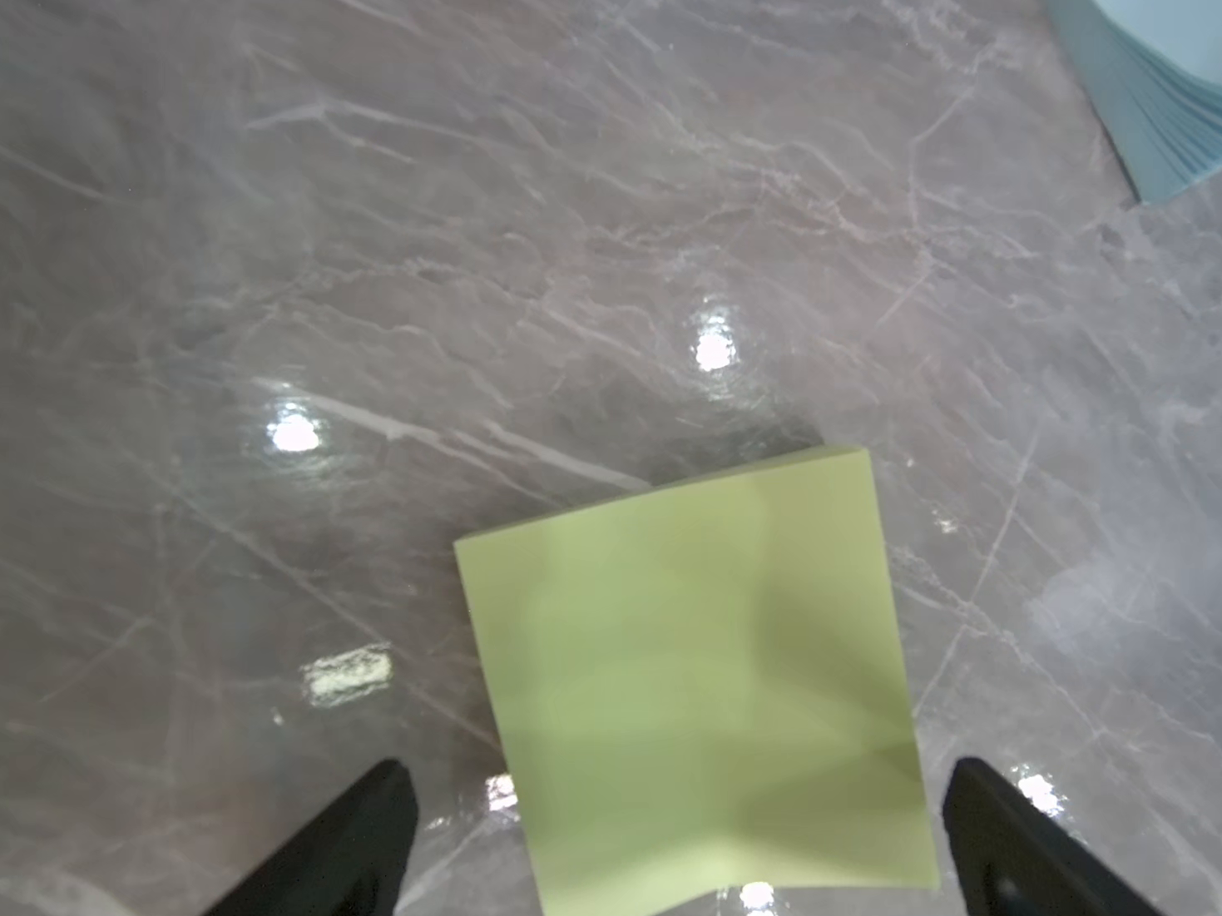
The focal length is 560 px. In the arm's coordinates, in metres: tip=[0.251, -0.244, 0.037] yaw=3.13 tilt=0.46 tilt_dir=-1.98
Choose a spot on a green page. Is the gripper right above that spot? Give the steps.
Green page: at (681, 616)
Spot straight below the gripper: (676, 765)
Error right in the picture ≈ 0.001 m
Error up in the picture ≈ 0.026 m
Picture right, in the arm's axes = (cos(yaw), sin(yaw)) = (cos(3.13), sin(3.13)) = (-1.000, 0.012)
Picture up, in the arm's axes = (-sin(yaw), cos(yaw)) = (-0.012, -1.000)
Move = error right × picture right + error up × picture up = 0.001 × (-1.000, 0.012) + 0.026 × (-0.012, -1.000) = (-0.001, -0.026) m
Goal = tip + move = (0.251, -0.244) + (-0.001, -0.026) = (0.250, -0.270) m
Length of the move = √((-0.001)² + (-0.026)²) = 0.026 m
Lined up (within 0.02 m)? 0.026 ≥ 0.02, so no
